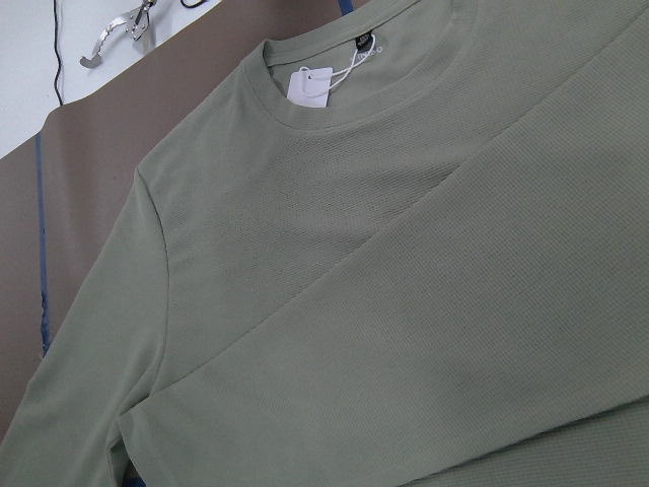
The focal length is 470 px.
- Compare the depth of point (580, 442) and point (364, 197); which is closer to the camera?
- point (580, 442)
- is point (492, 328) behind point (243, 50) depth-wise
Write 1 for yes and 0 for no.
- 0
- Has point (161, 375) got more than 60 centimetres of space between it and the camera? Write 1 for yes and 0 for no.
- 0
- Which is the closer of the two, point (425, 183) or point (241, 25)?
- point (425, 183)
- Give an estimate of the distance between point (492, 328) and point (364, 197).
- 12.4 centimetres
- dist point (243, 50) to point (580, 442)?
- 38.8 centimetres
